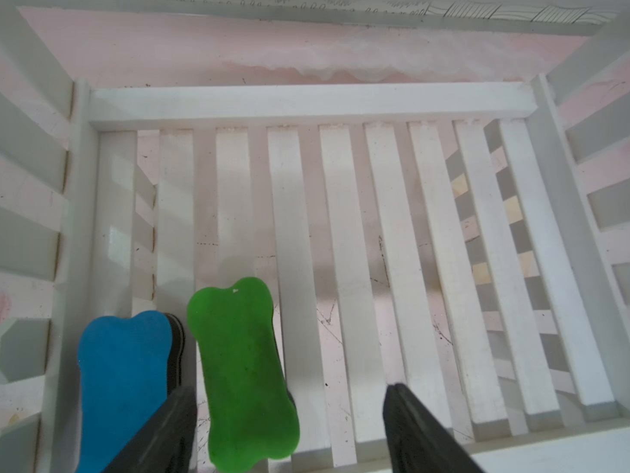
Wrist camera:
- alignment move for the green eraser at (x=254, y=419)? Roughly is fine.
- 15 mm to the left, 28 mm down
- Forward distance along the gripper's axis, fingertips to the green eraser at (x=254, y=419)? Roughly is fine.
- approx. 13 mm
